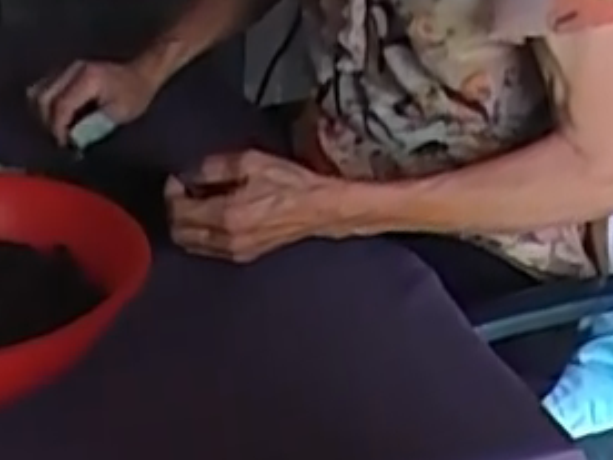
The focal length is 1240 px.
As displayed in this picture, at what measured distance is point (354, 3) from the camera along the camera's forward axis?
0.935 meters

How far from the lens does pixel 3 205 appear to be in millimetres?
814

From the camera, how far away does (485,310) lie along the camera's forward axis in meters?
0.890

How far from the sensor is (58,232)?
83.5 cm

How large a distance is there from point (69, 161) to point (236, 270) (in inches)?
10.75

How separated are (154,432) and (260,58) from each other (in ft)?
1.540

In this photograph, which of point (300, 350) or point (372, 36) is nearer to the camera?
point (300, 350)

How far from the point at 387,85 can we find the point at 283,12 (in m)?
0.231

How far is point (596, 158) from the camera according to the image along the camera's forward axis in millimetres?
873

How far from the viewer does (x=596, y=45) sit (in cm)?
84.5

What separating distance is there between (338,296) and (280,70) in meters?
0.385

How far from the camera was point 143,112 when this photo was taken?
1158 millimetres

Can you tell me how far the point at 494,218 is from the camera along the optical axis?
0.886 metres

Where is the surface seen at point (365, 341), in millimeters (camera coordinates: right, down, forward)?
(42, 79, 872)

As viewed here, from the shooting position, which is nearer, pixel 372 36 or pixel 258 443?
pixel 258 443

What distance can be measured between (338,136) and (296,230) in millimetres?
130

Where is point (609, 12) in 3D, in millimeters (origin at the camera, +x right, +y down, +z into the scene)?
(205, -147, 839)

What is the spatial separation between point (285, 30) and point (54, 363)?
21.37 inches

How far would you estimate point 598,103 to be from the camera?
0.863 metres

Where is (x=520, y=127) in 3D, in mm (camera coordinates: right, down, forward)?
(162, -77, 935)

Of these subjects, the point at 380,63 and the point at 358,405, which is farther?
the point at 380,63
